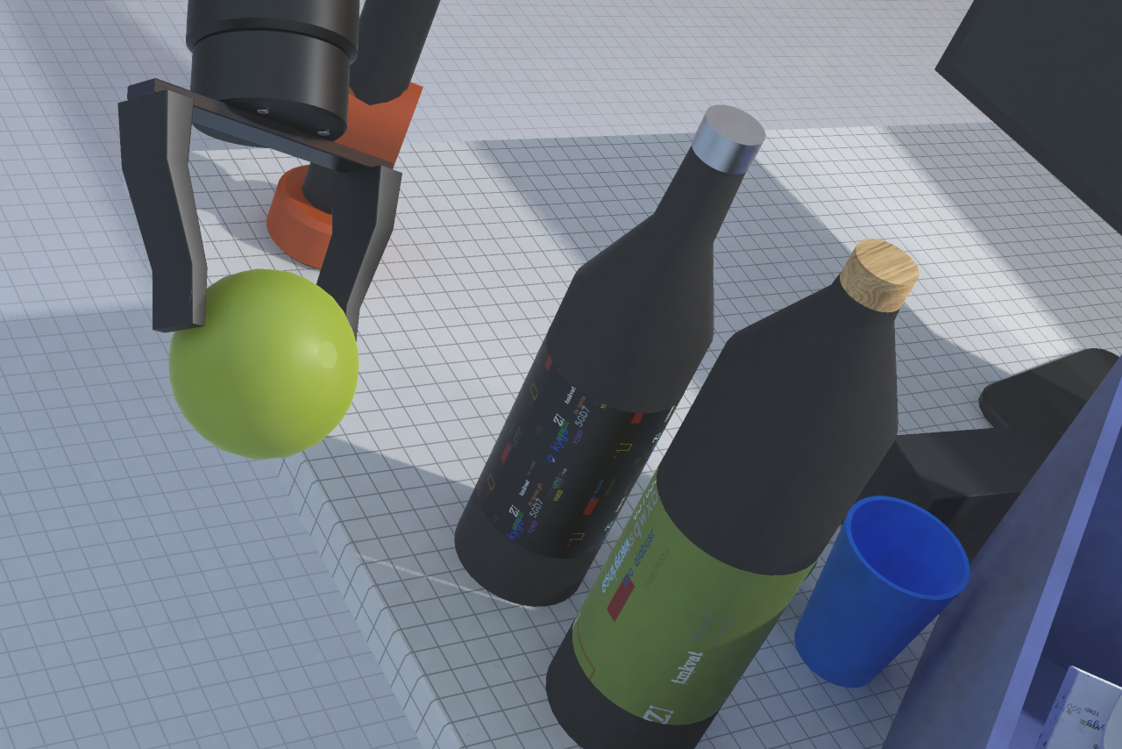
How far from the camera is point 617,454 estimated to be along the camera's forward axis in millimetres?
984

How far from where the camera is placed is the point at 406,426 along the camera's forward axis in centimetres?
112.6

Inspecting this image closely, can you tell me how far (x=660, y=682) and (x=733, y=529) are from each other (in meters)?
0.108

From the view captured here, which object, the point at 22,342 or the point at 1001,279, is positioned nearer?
the point at 1001,279

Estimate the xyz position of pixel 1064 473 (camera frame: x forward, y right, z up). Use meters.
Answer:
(1.009, 0.260, -0.051)

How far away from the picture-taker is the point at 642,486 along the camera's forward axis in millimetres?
1161

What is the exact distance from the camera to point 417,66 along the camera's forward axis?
8.556 feet

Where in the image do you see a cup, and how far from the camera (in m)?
(869, 607), 1.047 m

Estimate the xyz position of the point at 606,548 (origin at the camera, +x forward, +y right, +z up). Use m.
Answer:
(1.110, 0.026, -0.099)

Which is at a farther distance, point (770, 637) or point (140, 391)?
point (140, 391)

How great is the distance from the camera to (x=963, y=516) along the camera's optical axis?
115.5 centimetres

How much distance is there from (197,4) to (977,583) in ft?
1.803

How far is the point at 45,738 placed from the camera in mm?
1640

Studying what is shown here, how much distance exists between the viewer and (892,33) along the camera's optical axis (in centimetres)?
318.6

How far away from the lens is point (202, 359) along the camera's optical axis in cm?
74.4

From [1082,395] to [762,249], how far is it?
0.817 ft

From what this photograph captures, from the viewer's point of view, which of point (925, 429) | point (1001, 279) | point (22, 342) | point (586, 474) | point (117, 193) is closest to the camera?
point (586, 474)

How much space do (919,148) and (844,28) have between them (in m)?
1.604
